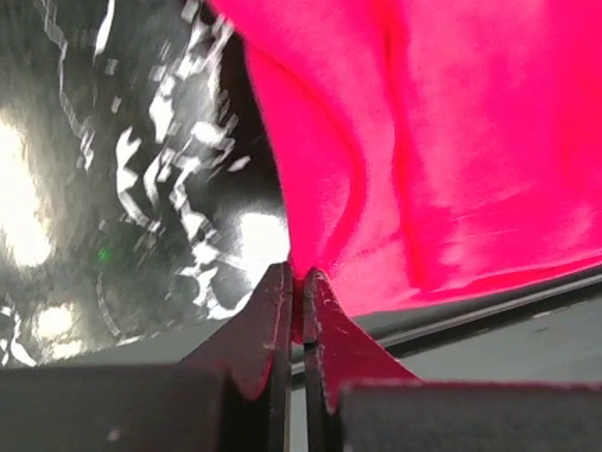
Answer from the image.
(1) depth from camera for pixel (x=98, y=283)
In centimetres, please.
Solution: 22.1 cm
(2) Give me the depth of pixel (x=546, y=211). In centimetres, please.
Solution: 22.3 cm
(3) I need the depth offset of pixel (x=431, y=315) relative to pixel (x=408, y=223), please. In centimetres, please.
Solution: 4.6 cm
